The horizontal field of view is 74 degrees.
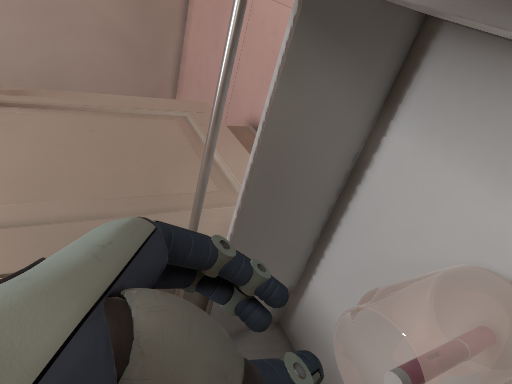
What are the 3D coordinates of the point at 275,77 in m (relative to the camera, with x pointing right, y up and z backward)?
(0.017, 0.101, -0.297)

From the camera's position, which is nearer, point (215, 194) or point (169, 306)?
point (169, 306)

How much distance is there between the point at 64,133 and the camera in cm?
58.5

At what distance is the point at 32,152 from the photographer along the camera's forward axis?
0.518 m

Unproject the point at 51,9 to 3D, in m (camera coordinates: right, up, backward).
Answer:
(-0.714, 0.638, -1.184)

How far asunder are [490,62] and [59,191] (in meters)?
0.508

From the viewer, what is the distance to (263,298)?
6.00 inches

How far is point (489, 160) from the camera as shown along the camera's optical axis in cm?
28.4

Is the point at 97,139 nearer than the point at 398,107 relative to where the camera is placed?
No

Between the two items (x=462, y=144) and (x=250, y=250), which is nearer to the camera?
(x=462, y=144)

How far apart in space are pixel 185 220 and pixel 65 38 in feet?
3.783

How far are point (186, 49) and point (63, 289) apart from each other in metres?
1.506

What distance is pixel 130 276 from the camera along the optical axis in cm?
8.7

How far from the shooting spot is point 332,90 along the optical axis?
327mm

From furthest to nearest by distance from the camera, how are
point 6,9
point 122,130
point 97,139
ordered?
point 6,9 > point 122,130 > point 97,139

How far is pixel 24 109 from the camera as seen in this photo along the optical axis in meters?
0.626

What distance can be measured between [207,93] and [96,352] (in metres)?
1.266

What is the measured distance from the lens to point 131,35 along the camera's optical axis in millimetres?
1342

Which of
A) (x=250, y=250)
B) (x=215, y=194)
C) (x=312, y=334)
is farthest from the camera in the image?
(x=215, y=194)

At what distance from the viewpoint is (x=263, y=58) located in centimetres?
91.3

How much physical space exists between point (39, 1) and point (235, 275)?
1.423 metres

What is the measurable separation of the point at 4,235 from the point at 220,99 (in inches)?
11.76

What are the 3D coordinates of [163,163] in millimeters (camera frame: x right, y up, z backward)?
(-161, 49, -588)
